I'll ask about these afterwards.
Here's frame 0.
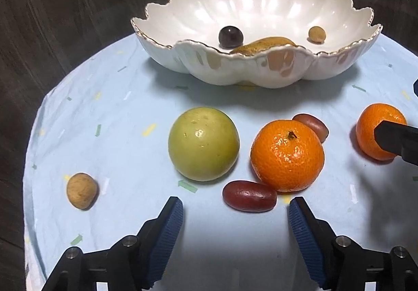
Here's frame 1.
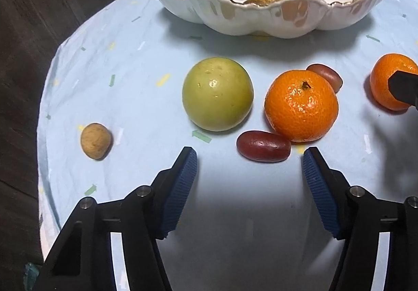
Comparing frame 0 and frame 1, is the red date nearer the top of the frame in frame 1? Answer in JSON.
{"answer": "yes"}
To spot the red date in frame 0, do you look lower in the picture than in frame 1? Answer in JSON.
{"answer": "yes"}
